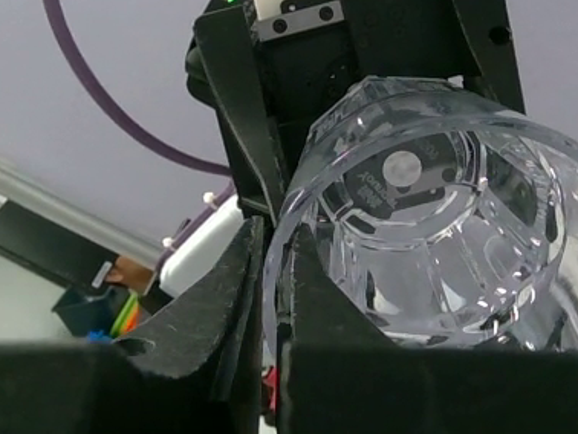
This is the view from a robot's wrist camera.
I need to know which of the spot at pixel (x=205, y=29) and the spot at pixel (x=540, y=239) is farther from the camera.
the spot at pixel (x=205, y=29)

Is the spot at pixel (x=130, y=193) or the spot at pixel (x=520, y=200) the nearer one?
the spot at pixel (x=520, y=200)

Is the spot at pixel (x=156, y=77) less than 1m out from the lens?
yes

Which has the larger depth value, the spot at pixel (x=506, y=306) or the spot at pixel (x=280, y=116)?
the spot at pixel (x=280, y=116)

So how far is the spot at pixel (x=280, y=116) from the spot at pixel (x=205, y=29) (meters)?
0.049m

